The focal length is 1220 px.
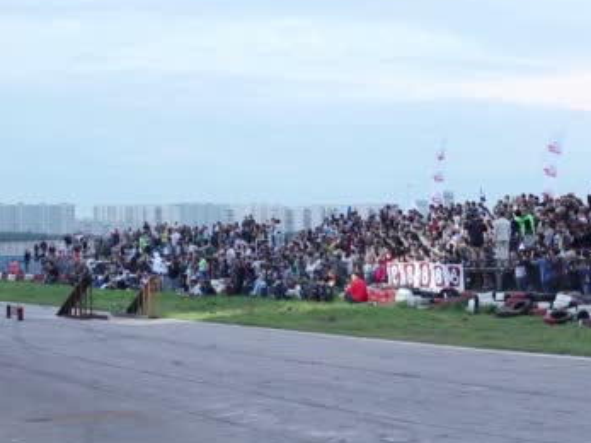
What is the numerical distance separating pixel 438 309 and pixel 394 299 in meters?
3.08

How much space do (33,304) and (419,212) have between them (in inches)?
594

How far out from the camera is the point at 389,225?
4178cm

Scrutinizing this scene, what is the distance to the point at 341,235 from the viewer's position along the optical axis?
44.2 metres

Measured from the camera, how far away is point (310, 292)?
130 feet

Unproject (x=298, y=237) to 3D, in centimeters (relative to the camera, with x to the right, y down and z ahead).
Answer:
(13, 64, 4799)

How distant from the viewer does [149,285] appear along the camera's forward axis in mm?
36416

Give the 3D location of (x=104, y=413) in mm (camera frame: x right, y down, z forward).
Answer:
(-2187, 2197, 14045)

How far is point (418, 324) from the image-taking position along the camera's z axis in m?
28.5

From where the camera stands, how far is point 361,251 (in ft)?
133

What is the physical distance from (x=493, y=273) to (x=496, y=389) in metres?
17.5

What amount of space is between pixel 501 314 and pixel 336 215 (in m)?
22.6

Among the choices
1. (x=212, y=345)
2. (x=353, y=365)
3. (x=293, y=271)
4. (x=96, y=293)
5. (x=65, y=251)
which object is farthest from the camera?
(x=65, y=251)

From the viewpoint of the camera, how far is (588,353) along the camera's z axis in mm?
20016

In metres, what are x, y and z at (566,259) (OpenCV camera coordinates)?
(6.59, 0.93, 29.51)

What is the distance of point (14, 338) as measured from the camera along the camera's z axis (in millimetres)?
27183

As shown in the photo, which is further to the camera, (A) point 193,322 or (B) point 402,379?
(A) point 193,322

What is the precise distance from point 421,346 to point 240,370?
5385 mm

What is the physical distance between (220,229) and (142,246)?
6180mm

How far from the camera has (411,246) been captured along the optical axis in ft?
124

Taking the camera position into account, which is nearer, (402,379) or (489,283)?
(402,379)

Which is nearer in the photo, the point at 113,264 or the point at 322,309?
the point at 322,309

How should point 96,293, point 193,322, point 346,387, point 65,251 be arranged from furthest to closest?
point 65,251, point 96,293, point 193,322, point 346,387
